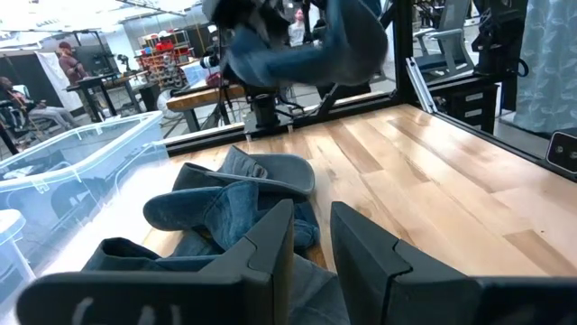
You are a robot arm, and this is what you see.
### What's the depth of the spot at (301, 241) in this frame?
Approx. 32.1 cm

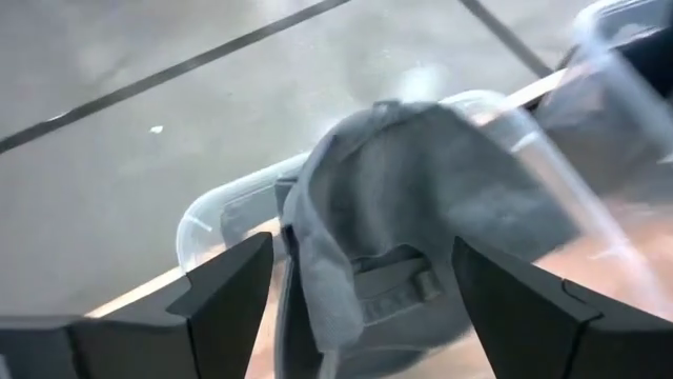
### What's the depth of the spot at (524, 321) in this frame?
Approx. 7.4 cm

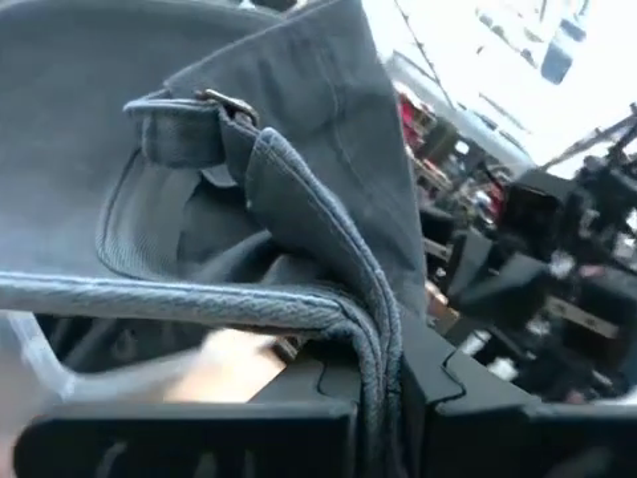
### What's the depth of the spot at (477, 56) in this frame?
Approx. 437.3 cm

